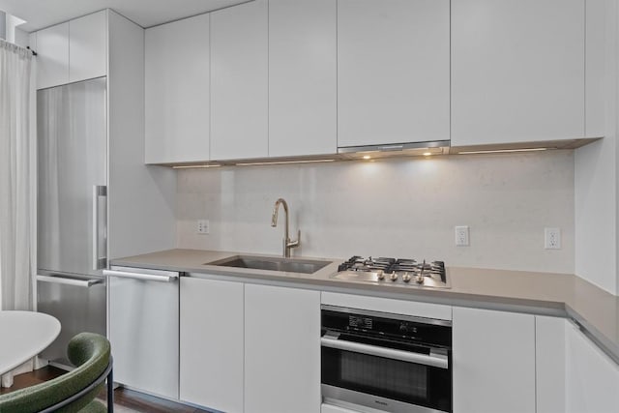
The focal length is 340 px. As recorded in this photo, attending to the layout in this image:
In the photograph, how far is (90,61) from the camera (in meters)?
2.29

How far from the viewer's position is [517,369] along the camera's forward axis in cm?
137

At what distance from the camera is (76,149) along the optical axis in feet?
7.67

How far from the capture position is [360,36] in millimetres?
1859

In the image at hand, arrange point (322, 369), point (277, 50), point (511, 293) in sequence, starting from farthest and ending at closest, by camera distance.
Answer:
point (277, 50)
point (322, 369)
point (511, 293)

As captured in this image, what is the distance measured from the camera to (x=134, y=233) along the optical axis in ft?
7.88

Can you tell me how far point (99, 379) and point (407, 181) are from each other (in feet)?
5.88

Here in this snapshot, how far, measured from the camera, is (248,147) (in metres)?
2.15

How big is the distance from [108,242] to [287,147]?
4.39 ft

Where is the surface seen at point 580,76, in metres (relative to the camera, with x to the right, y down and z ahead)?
(1.19, -0.57, 1.49)

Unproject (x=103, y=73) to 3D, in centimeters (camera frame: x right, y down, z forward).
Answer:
(-137, -89, 225)

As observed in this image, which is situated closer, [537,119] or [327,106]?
[537,119]

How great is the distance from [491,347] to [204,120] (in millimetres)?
2070

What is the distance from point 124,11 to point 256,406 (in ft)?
8.57

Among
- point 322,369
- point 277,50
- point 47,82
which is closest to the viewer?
point 322,369

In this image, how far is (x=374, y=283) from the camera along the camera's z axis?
62.5 inches

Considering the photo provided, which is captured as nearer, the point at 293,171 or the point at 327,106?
the point at 327,106

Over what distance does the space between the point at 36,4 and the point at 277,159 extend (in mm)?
1836

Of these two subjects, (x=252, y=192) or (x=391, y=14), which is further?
(x=252, y=192)

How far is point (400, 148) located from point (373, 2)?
81 cm

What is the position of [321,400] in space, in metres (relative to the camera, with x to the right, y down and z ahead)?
(0.06, 0.97, 1.69)

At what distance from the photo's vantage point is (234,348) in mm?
1894

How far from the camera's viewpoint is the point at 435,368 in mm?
1479
